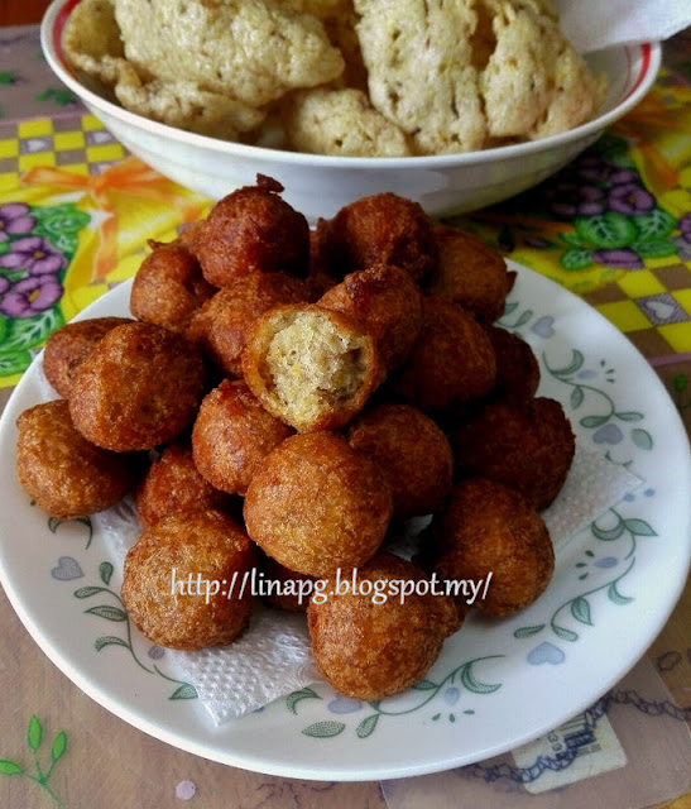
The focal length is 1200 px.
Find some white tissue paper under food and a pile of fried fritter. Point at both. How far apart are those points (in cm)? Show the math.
White tissue paper under food: pixel (289, 636), depth ≈ 35.5 cm
Pile of fried fritter: pixel (308, 430), depth ≈ 34.6 cm
Difference across the image ≈ 6.2 cm
Depth difference = 35.5 - 34.6 = 0.9 cm
Straight-line distance = √(difference across the image² + depth difference²) = √(6.2² + 0.9²) = 6.3 cm
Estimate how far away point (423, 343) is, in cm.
38.3
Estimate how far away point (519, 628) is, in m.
0.35
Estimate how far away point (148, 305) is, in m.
0.41
